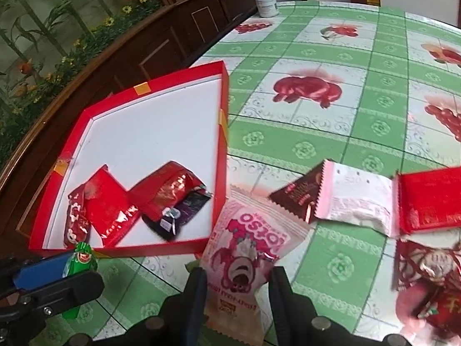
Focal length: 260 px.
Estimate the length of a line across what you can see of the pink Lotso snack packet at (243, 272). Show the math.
True size ≈ 7.0 cm
Opposite edges: (219, 332), (272, 202)
Size in the image = √((272 - 219)² + (332 - 202)²) = 140 px
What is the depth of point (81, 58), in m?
0.755
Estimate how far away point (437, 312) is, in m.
0.122
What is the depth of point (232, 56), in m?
0.380
